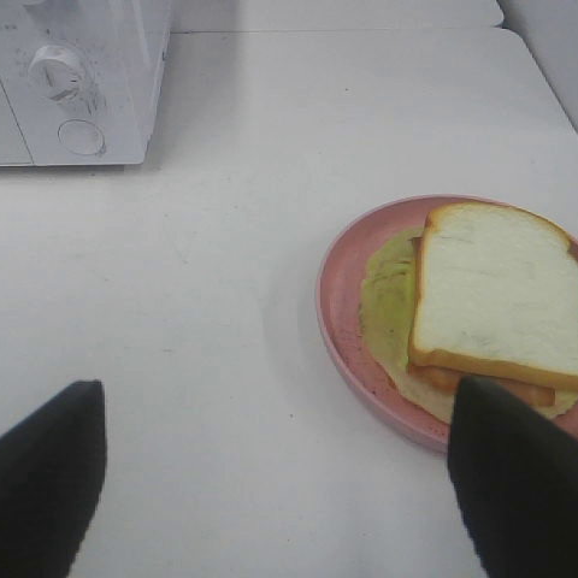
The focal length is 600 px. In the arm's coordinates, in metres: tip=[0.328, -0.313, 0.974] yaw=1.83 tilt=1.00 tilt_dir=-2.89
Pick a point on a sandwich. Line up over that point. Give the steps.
Sandwich: at (500, 296)
Spot straight below the gripper: below the picture
Offset right in the picture: about 0.150 m
Offset up in the picture: about 0.162 m
Picture right, in the arm's axes = (cos(yaw), sin(yaw)) = (cos(1.83), sin(1.83)) = (-0.256, 0.967)
Picture up, in the arm's axes = (-sin(yaw), cos(yaw)) = (-0.967, -0.256)
Move = offset right * picture right + offset up * picture up = 0.150 * (-0.256, 0.967) + 0.162 * (-0.967, -0.256) = (-0.195, 0.104) m
Goal = tip + move = (0.328, -0.313) + (-0.195, 0.104) = (0.133, -0.209) m
Length of the move = sqrt((-0.195)^2 + 0.104^2) = 0.221 m
Lined up already (within 0.02 m)? 0.221 >= 0.02, so no
